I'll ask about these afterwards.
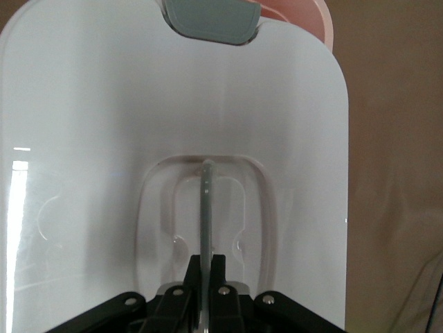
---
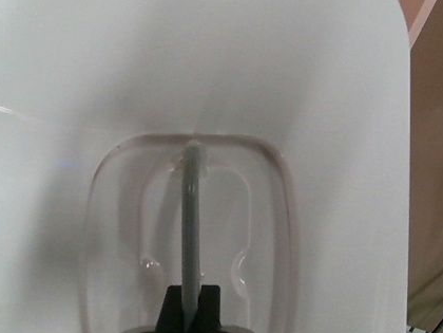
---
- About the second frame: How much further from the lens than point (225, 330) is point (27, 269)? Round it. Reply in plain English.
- 5 cm, approximately.
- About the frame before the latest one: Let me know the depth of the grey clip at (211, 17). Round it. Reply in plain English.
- Maybe 18 cm.
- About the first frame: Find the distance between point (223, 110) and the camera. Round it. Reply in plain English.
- Maybe 20 cm.
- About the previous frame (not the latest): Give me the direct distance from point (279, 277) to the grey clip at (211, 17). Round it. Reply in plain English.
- roughly 19 cm
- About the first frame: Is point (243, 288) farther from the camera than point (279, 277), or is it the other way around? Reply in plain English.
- I'd go with point (279, 277).
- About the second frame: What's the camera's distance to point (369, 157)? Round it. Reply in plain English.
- 20 cm, roughly.
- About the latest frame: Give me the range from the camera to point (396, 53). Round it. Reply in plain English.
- Roughly 20 cm.
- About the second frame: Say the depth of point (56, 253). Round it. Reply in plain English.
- Close to 18 cm.
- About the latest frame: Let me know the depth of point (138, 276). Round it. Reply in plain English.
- Roughly 19 cm from the viewpoint.
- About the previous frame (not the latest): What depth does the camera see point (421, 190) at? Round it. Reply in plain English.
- Point (421, 190) sits about 57 cm away.
